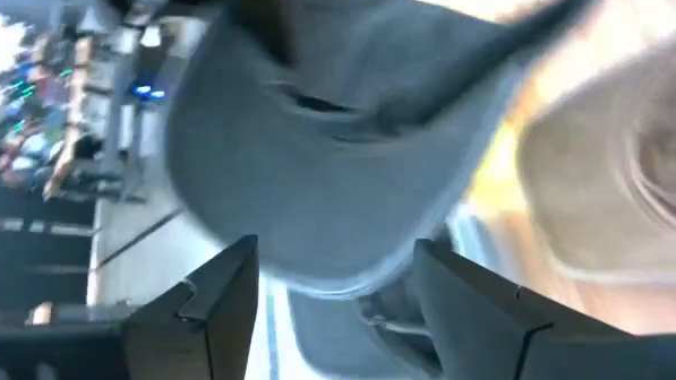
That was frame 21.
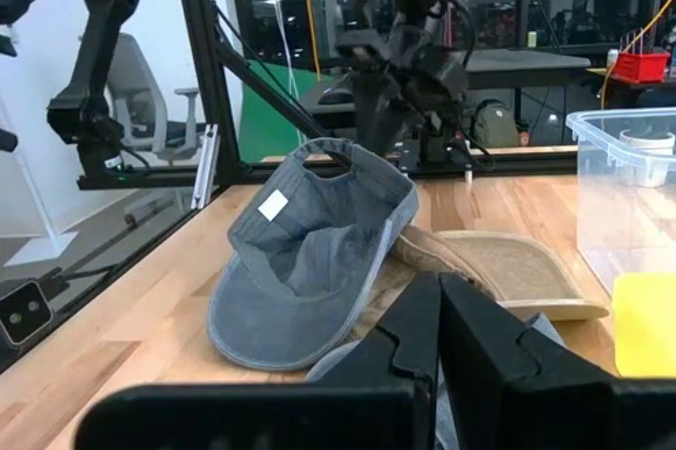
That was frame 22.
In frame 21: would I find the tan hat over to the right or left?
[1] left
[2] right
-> 2
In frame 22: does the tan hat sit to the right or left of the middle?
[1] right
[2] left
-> 1
